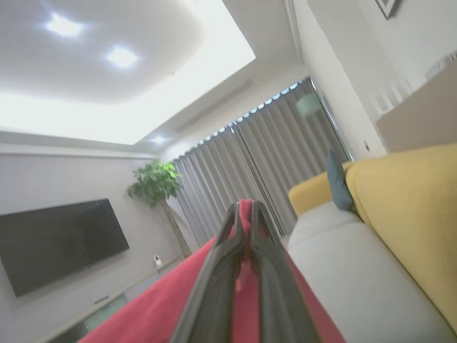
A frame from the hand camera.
<question>For the teal pillow @ column 336, row 183, the stationary target, which direction must the wall television be moved horizontally in the image?
A. left
B. right</question>
<answer>B. right</answer>
<question>Would a 19 inches gap between the fingers be wide enough for the wall television?
A. No
B. Yes</question>
<answer>A. No</answer>
<question>In the displayed image, does the teal pillow @ column 336, row 183 lie down or up relative to the wall television?
A. down
B. up</question>
<answer>B. up</answer>
